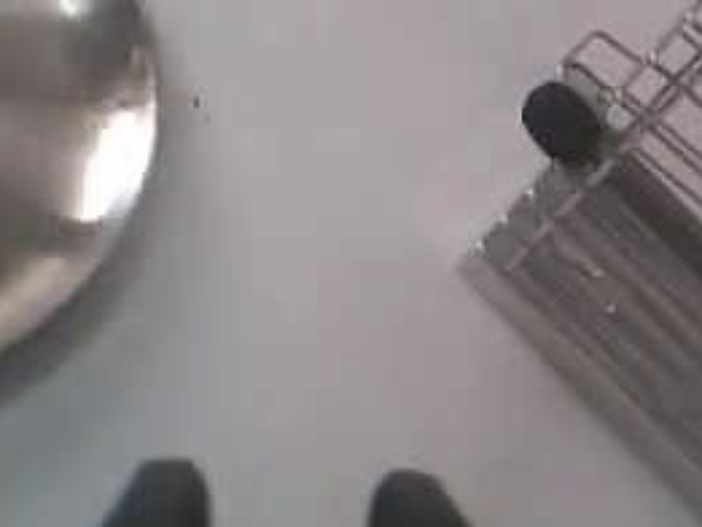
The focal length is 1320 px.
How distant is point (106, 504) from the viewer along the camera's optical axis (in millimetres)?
379

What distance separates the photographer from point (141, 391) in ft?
1.310

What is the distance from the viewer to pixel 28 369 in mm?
388

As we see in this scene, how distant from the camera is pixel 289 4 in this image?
0.500 metres

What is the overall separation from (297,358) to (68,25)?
0.138 m

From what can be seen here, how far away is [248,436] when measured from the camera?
0.405 m

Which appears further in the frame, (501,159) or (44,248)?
(501,159)

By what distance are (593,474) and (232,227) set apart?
14.6 cm

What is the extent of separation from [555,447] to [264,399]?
102 mm

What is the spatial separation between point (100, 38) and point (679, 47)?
0.254m

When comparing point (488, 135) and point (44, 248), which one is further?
point (488, 135)

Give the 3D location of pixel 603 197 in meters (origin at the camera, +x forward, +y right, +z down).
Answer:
(0.503, 0.095, -0.025)

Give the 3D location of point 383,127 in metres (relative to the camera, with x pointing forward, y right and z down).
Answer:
(0.486, 0.012, -0.050)

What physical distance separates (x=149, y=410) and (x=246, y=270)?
6.2 centimetres

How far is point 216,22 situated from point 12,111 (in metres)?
0.093

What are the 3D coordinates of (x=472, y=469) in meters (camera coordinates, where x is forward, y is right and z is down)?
(0.429, 0.039, 0.066)

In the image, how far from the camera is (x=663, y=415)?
0.467m

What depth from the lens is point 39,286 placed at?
0.397 meters

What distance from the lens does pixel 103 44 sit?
0.448m

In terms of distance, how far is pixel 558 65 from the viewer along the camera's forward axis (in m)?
0.537
